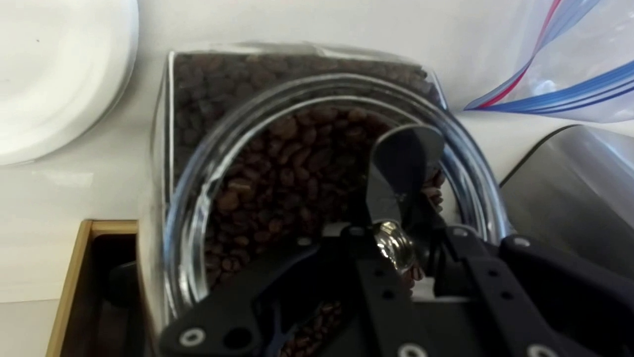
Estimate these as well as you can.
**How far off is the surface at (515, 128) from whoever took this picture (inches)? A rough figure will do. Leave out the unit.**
13

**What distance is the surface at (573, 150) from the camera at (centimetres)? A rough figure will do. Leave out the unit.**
35

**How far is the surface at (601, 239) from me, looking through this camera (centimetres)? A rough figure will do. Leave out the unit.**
32

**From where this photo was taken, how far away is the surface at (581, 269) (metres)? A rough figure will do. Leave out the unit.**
0.10

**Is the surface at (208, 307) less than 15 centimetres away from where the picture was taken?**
Yes.

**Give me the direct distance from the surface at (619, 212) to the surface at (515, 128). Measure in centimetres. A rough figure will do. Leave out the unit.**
11

